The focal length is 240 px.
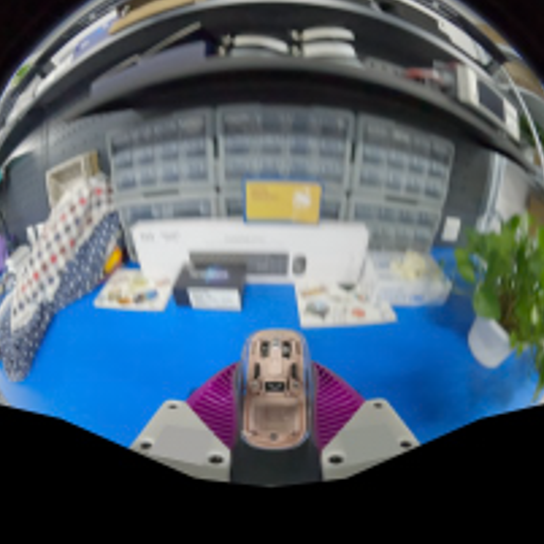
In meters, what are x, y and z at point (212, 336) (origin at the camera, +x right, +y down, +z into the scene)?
(-0.110, 0.120, 0.417)

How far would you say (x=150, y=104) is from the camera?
492 mm

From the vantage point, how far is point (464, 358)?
1.105ft

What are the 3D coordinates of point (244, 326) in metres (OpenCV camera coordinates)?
(-0.051, 0.103, 0.441)

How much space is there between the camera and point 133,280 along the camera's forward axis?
54.9 cm

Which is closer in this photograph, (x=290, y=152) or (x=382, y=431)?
(x=382, y=431)

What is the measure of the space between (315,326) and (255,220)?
0.239 m

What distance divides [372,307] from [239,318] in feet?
0.936

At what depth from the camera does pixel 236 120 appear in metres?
0.407

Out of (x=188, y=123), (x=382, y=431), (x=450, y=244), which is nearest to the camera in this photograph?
(x=382, y=431)

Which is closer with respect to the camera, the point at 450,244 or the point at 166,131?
the point at 166,131

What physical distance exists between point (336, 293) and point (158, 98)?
73.2 cm

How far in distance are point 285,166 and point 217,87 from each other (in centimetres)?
31.3

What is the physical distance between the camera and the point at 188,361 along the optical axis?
367 mm

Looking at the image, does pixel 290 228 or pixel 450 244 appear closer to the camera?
pixel 290 228

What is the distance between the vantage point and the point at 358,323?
1.464ft

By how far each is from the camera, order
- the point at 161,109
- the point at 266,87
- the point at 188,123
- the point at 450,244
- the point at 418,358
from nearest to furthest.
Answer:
the point at 418,358 < the point at 188,123 < the point at 266,87 < the point at 161,109 < the point at 450,244

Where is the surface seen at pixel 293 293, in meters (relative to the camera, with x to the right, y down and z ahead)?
(0.048, 0.048, 0.527)

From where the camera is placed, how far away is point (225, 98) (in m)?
0.497

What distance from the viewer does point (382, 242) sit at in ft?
1.867

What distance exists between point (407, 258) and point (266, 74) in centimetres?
48.6

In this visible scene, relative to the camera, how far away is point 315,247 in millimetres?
503

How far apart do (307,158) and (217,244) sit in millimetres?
268
